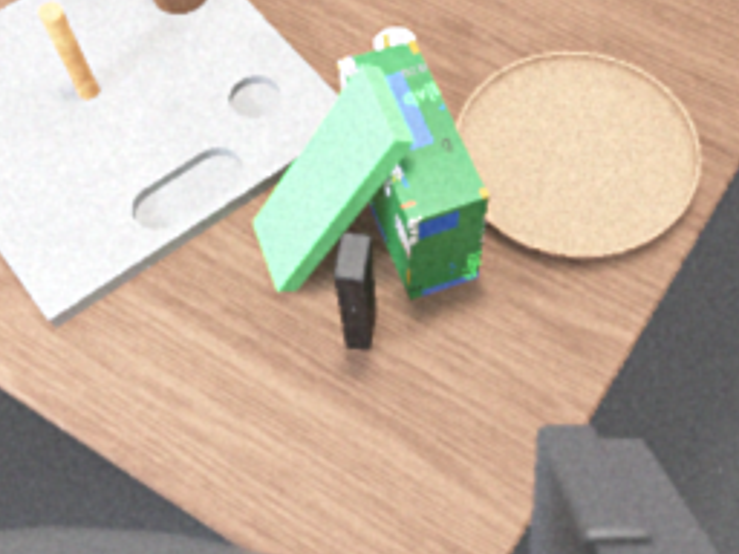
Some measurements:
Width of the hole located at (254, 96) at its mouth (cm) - 3.3 cm
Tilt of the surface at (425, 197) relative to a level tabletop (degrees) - 1 deg
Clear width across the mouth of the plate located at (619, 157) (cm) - 14.1 cm
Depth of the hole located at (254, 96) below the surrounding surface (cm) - 0.8 cm
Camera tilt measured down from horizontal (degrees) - 62 deg
